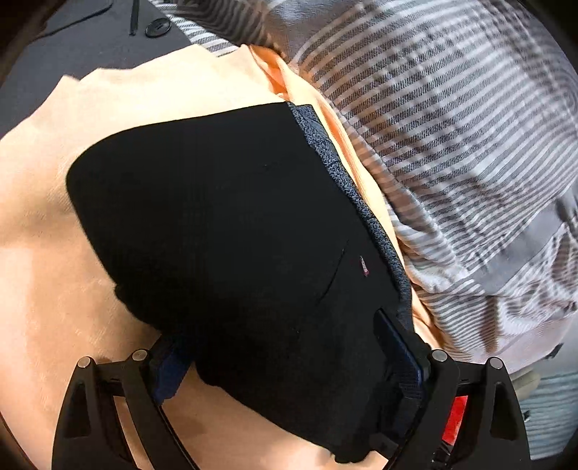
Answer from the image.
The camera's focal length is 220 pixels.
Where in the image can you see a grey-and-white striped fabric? <451, 127>
